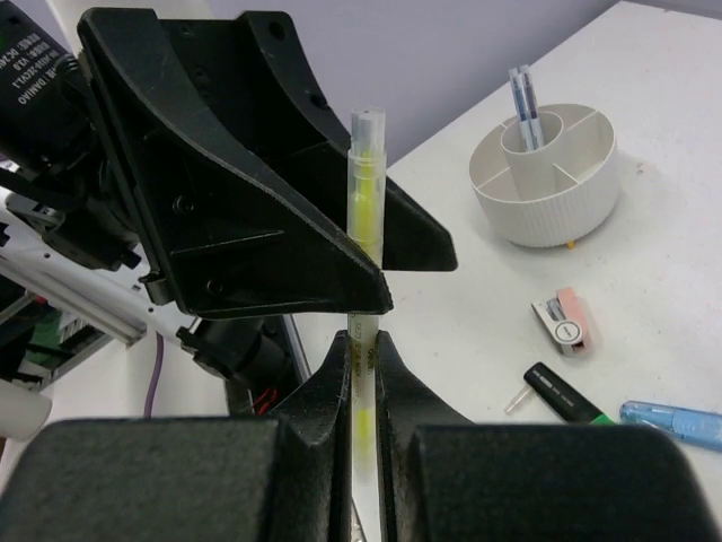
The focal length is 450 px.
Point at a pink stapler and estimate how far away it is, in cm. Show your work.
Location: (560, 315)
Opposite edges: (552, 298), (578, 352)
Apparent size = sqrt((578 - 552)**2 + (352 - 298)**2) = 60 px
True size ~ 5.7 cm
Depth = focal length * true size / apparent size = 450 * 5.7 / 60 = 42.8 cm
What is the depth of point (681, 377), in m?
0.365
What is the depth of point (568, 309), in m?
0.421
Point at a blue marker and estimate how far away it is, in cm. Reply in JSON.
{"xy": [697, 428], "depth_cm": 32.9}
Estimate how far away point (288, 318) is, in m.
0.633
